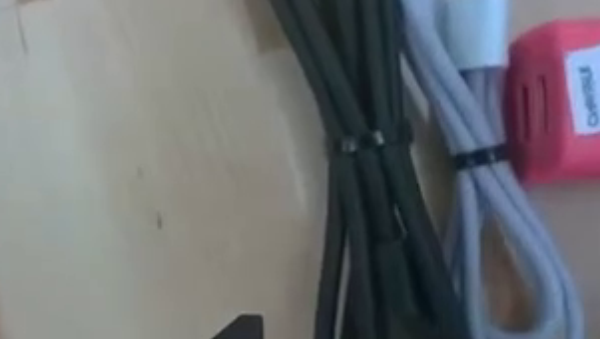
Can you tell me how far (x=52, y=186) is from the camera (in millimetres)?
152

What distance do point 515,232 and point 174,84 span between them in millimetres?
85

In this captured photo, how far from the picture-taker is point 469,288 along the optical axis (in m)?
0.15

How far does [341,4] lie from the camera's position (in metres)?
0.14

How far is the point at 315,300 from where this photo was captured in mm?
156

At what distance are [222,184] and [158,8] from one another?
1.74 inches

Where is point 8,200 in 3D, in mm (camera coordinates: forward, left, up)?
(151, 70, -7)

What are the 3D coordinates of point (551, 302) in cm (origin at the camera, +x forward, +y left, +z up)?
(14.3, -5.5, -2.9)

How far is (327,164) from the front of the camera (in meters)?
0.16

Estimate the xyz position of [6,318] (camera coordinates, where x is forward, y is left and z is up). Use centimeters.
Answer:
(15.0, 7.1, -3.6)

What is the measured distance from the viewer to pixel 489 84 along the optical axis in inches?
5.68

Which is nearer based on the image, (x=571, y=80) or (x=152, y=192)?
(x=571, y=80)

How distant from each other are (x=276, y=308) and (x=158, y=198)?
3.9cm

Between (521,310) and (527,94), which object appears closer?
(527,94)

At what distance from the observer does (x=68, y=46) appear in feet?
0.51

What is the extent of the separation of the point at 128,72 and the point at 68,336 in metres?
0.07

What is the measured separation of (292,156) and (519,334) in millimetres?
67

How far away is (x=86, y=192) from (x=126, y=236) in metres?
0.01

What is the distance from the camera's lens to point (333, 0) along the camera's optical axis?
0.14m

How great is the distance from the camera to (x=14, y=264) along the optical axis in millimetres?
151

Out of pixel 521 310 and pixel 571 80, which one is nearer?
pixel 571 80
